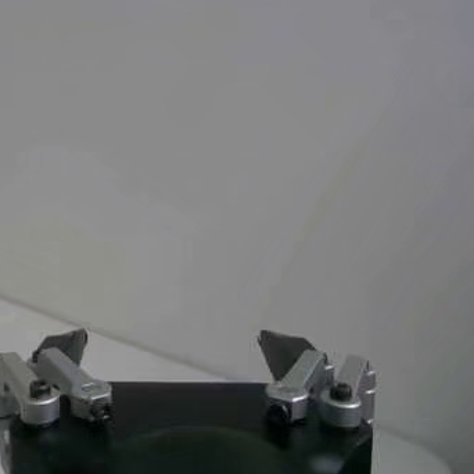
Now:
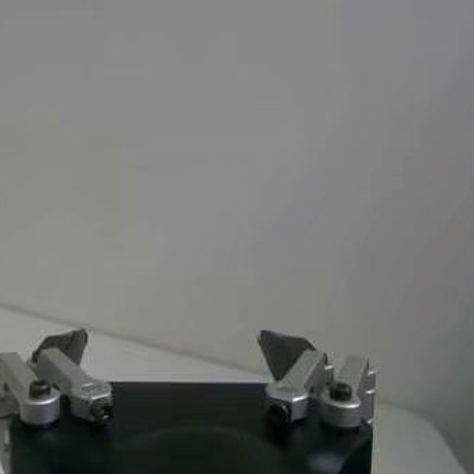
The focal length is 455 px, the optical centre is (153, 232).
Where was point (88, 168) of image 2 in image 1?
[97, 160]
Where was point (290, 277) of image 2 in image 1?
[300, 291]
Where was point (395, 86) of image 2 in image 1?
[427, 96]
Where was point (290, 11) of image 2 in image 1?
[321, 11]
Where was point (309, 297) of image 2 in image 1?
[319, 313]
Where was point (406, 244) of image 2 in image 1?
[427, 265]
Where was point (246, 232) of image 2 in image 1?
[256, 239]
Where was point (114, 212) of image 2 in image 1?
[121, 208]
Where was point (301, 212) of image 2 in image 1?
[317, 223]
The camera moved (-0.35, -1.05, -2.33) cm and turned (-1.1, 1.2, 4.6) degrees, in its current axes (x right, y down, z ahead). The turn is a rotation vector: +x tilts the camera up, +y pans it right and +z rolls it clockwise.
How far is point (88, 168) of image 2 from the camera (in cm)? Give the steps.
In image 1: (97, 160)
Lens distortion: small
With the camera's turn undone = (97, 160) rotated by (1.1, -1.2, -4.6) degrees = (81, 156)
Disparity in y = 156 - 168 = -12 px
Pixels from centre = 156 - 232 = -76 px
Depth = (focal length * move down - pixels from centre * move ahead) / disparity = (455 * (-1.05) - (-76) * (-2.33)) / (-12) = (-477.75 - 177.08) / (-12) = -654.83 / (-12) = 54.6 cm
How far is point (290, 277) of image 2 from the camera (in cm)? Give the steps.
In image 1: (300, 291)
Lens distortion: small
With the camera's turn undone = (300, 291) rotated by (1.1, -1.2, -4.6) degrees = (293, 270)
Disparity in y = 270 - 277 = -7 px, too small to triangulate
Depth ≈ 50.5 cm
